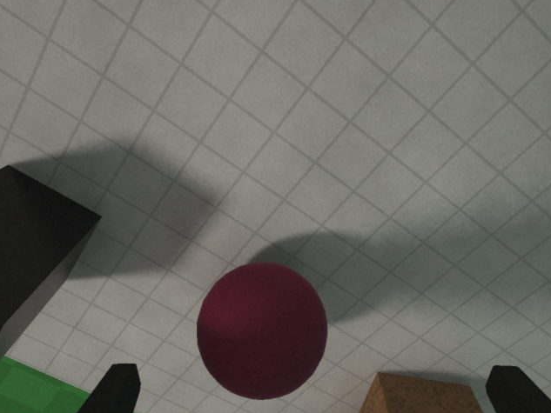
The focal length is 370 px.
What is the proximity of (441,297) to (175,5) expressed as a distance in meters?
0.135

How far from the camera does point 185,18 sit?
0.332 feet

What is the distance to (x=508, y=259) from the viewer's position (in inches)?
5.31

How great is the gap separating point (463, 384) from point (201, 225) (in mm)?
136

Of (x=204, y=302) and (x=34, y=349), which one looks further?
(x=34, y=349)

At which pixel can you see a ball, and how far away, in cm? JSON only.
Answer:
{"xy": [262, 330], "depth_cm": 10.2}

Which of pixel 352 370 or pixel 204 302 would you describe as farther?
pixel 352 370

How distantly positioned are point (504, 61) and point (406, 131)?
0.104 feet

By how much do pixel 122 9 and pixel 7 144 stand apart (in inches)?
2.29

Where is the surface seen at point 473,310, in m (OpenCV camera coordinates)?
(0.078, 0.041, 0.146)

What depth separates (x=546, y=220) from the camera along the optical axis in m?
0.127

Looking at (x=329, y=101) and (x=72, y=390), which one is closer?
(x=329, y=101)

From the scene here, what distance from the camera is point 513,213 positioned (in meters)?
0.126

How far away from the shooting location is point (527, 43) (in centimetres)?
10.2

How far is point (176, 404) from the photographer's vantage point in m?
0.175

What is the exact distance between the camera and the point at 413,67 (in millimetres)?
106

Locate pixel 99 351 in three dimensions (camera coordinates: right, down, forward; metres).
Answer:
(-0.076, 0.063, 0.160)

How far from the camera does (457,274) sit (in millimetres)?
138
